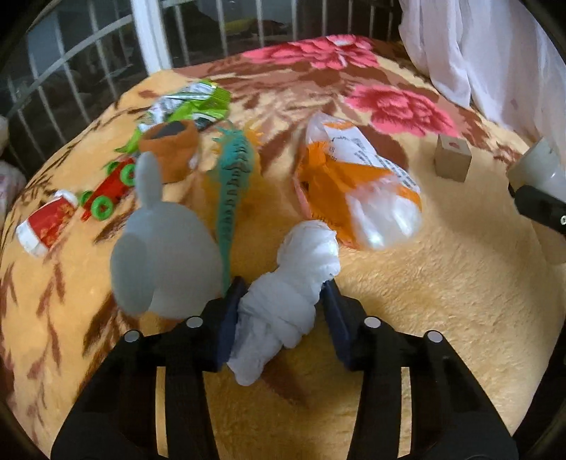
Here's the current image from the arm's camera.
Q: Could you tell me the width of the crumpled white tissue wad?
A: 0.034 m or so.
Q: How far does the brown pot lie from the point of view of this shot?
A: The brown pot sits about 0.132 m away.
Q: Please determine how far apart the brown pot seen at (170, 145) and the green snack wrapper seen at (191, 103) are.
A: Around 0.081 m.
